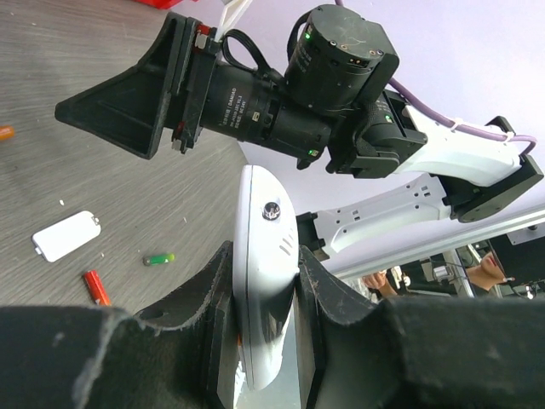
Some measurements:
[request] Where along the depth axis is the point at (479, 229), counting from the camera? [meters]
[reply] 0.789
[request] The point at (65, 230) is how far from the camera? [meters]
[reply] 0.296
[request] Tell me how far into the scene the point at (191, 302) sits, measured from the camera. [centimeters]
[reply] 7.9
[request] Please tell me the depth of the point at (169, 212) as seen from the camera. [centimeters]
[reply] 45.0
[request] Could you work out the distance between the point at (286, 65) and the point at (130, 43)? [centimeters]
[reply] 34.4
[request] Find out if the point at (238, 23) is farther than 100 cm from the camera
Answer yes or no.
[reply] No.
